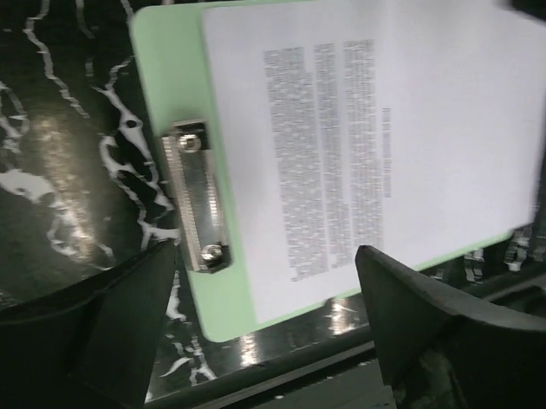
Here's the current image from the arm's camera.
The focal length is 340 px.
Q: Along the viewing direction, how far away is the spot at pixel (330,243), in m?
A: The camera is 0.259m from the spot at pixel (330,243).
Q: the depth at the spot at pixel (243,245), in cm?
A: It's 23.3cm away.
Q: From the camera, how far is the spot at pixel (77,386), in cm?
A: Around 7.4cm.
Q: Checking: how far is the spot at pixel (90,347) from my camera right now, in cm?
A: Approximately 7.9cm.
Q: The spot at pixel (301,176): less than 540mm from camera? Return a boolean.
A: True
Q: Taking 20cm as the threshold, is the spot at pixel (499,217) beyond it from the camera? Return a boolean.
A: True
